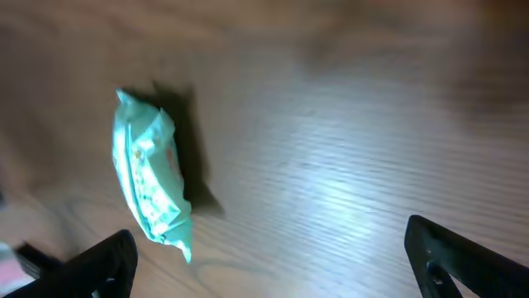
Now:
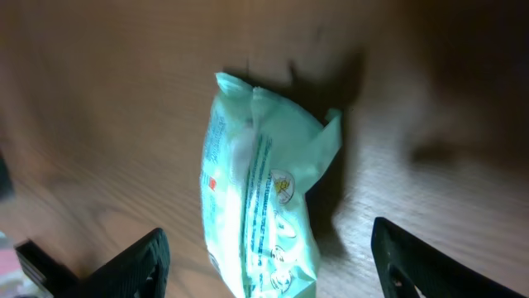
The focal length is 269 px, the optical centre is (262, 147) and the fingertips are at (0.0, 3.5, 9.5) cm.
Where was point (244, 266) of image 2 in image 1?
[140, 211]
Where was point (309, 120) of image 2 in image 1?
[155, 110]
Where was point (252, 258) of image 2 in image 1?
[142, 203]
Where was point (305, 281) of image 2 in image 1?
[174, 213]
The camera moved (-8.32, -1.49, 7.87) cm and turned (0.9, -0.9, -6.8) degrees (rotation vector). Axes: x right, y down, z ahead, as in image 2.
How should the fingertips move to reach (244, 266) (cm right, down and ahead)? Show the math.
Same point in image 1: (140, 211)
Lens distortion: small
With the camera's turn undone = (140, 211) rotated by (-0.9, 0.9, 6.8) degrees = (138, 200)
Disparity in x = 138 − 244 = -106 px
Pixels from centre = 138 − 262 = -124 px
Depth = (focal length × move right − pixels from centre × move ahead) / disparity = (269 × (-8.32) − (-124) × 7.87) / (-106) = (-2238.08 − (-975.88)) / (-106) = -1262.2 / (-106) = 11.9 cm
Right of the camera = (x − centre x) × depth / focal length = (244 − 262) × 11.9 / 269 = -0.8 cm
Down from the camera = (y − centre y) × depth / focal length = (266 − 147) × 11.9 / 269 = 5.3 cm
From the fingertips = (right, down, depth) − fingertips = (-0.8, 5.3, 11.9) − (0.0, 3.5, 9.5) = (-0.8, 1.8, 2.4) cm
Would closing now pinch that exact spot? no
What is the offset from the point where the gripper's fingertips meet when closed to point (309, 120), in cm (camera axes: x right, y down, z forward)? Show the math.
Same point in image 1: (155, 110)
Lens distortion: small
With the camera's turn undone = (155, 110) rotated by (-0.9, 0.9, 6.8) degrees = (165, 102)
Disparity in x = 165 − 309 = -144 px
Pixels from centre = 165 − 262 = -97 px
Depth = (focal length × move right − pixels from centre × move ahead) / disparity = (269 × (-8.32) − (-97) × 7.87) / (-144) = (-2238.08 − (-763.39)) / (-144) = -1474.69 / (-144) = 10.2 cm
Right of the camera = (x − centre x) × depth / focal length = (309 − 262) × 10.2 / 269 = 1.8 cm
Down from the camera = (y − centre y) × depth / focal length = (120 − 147) × 10.2 / 269 = -1.0 cm
From the fingertips = (right, down, depth) − fingertips = (1.8, -1.0, 10.2) − (0.0, 3.5, 9.5) = (1.8, -4.5, 0.7) cm
Would closing now pinch that exact spot? no
